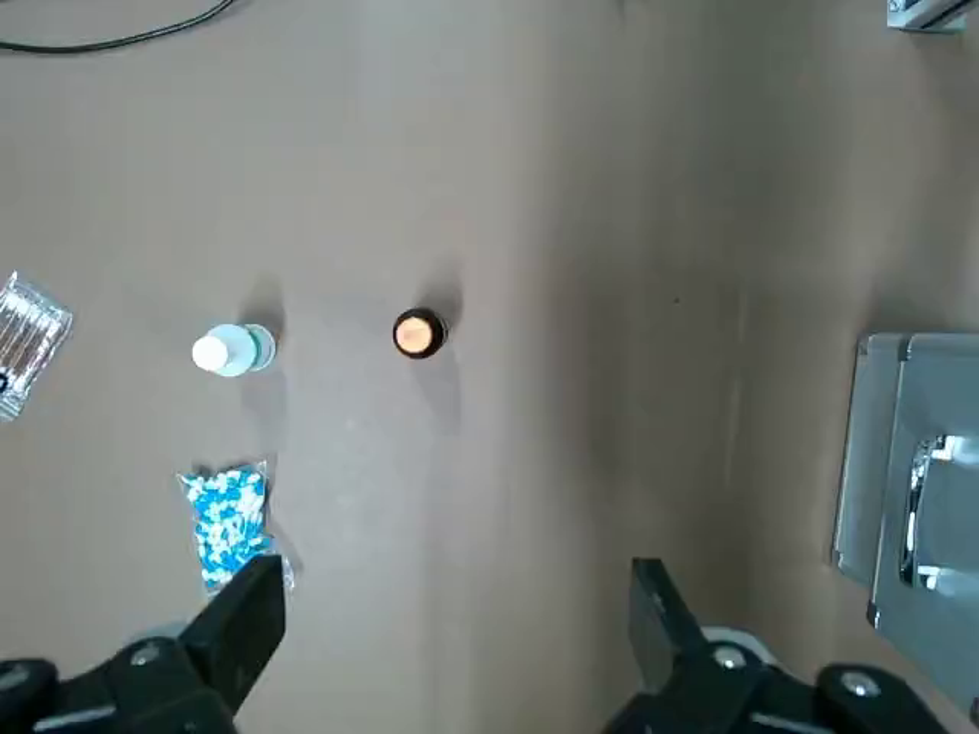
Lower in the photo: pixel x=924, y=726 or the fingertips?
Pixel x=924, y=726.

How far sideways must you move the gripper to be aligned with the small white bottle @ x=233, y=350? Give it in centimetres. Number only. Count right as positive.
-21.8

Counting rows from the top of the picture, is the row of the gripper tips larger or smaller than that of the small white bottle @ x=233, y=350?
Larger.

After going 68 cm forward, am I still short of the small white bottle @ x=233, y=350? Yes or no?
No.

